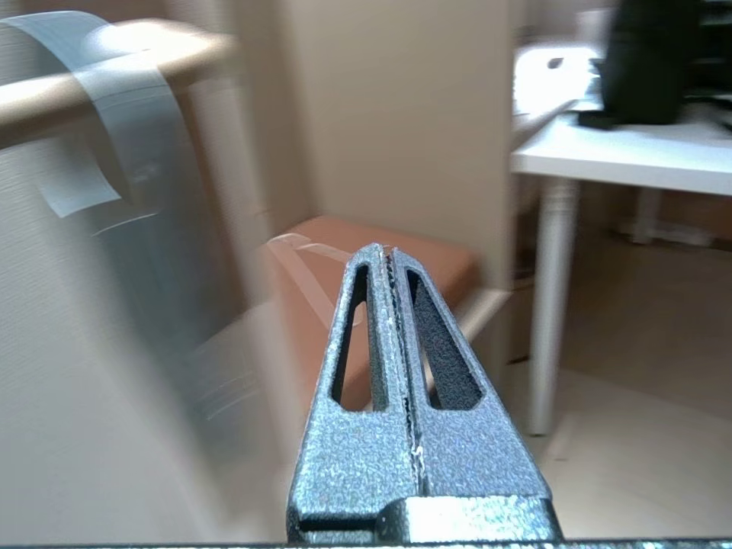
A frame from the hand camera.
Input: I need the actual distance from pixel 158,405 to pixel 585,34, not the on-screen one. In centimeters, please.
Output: ~155.1 cm
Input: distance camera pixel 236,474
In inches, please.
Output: Roughly 13.8 in from the viewpoint.
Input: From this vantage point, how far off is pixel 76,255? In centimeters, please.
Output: Estimated at 22.4 cm.
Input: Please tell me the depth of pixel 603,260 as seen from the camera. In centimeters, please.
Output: The depth is 177.2 cm.
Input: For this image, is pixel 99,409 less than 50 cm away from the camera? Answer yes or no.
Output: Yes
